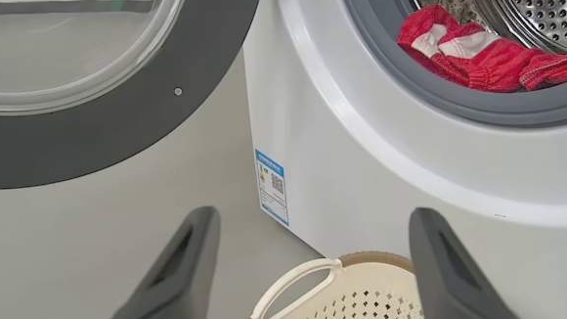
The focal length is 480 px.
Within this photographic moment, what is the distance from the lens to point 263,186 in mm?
700

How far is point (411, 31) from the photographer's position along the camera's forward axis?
43.5 cm

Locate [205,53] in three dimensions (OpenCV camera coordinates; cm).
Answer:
(-7.6, -10.3, 46.3)

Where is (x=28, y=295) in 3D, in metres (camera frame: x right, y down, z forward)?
(-0.334, 0.177, 0.636)

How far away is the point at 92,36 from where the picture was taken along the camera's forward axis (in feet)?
1.377

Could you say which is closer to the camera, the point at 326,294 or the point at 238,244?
the point at 326,294

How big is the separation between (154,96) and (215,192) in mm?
351

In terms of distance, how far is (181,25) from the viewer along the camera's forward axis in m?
0.440

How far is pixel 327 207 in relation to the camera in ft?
1.925

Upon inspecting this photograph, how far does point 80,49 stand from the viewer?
419 mm

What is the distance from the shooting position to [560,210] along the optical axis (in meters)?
0.356

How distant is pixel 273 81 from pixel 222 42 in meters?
0.115

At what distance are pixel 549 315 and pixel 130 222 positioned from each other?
1.900ft

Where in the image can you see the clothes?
(485, 61)

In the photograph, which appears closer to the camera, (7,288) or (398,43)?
(398,43)

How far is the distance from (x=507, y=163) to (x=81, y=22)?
1.243 ft

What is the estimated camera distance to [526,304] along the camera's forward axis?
0.401m

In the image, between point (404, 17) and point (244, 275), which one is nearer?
point (404, 17)
